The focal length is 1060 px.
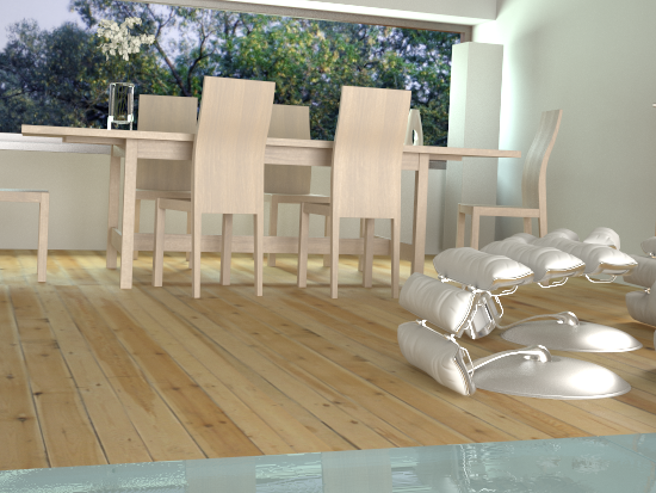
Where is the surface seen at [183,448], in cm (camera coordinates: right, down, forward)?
(-32, 44, 238)

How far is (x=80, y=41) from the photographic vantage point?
736cm

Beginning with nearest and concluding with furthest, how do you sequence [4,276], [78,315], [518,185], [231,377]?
1. [231,377]
2. [78,315]
3. [4,276]
4. [518,185]

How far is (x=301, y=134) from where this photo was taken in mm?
6955

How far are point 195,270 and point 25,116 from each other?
297 centimetres

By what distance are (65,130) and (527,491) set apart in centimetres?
333

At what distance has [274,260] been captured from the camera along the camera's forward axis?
651cm

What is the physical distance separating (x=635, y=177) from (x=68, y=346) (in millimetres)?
3826

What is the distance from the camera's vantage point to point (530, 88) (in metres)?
7.38

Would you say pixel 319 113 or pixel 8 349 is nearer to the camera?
pixel 8 349

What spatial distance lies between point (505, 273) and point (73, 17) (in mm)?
5189

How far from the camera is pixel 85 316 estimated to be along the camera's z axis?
421 centimetres

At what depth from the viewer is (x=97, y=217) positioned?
23.2 ft

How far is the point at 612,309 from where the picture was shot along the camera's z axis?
509 cm

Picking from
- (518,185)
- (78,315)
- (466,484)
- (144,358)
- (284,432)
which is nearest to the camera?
(466,484)

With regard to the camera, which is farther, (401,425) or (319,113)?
(319,113)

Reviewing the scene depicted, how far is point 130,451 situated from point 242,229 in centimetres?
509

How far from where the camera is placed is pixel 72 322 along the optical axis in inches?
159

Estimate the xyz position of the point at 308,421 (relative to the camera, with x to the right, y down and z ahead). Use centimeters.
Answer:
(-5, 43, 266)

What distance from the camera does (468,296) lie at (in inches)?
116

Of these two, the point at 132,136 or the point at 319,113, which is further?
the point at 319,113

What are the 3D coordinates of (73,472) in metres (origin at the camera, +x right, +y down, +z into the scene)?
(-0.51, 0.45, 2.18)

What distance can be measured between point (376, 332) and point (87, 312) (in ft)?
3.88
